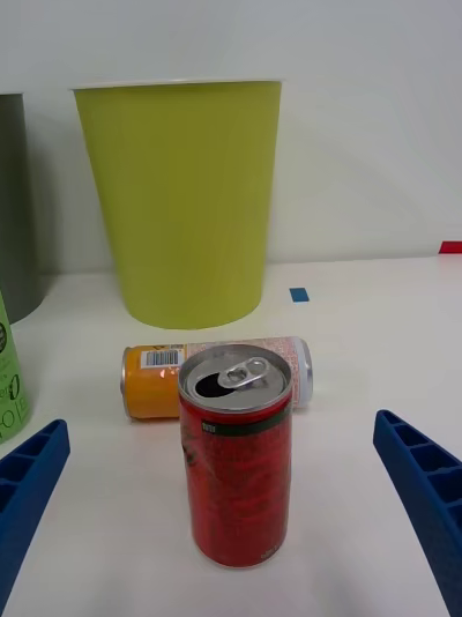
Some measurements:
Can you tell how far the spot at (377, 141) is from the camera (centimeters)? 55.0 centimeters
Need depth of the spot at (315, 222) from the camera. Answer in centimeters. 59.5 centimeters
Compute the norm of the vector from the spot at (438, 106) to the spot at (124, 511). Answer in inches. 21.5 inches
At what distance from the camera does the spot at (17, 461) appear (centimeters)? 13.3 centimeters
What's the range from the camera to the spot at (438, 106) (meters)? 0.534 meters
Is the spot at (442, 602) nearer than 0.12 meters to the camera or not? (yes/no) no
